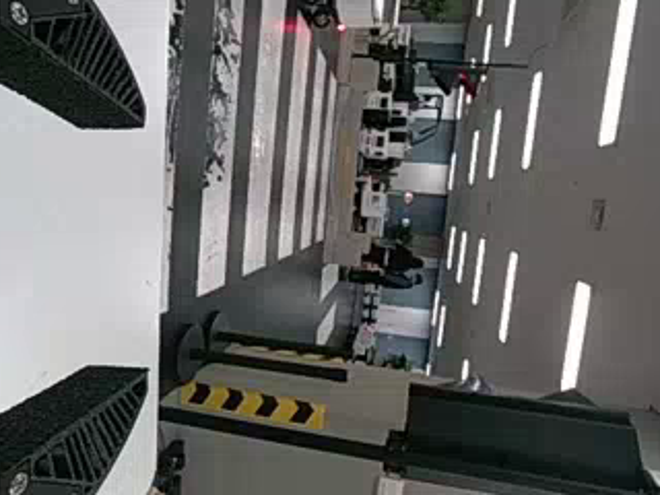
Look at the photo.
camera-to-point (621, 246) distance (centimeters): 335
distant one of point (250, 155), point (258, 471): point (250, 155)
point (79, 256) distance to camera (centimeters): 45
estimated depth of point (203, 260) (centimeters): 253
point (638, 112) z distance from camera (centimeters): 332
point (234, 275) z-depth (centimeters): 306
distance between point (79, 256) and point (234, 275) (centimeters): 265
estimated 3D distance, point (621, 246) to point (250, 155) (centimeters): 278
